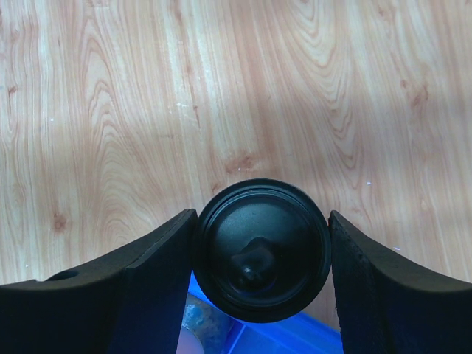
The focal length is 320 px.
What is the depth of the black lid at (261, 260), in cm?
13.5
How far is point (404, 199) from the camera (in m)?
0.29
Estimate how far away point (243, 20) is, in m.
0.30
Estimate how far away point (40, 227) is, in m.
0.28
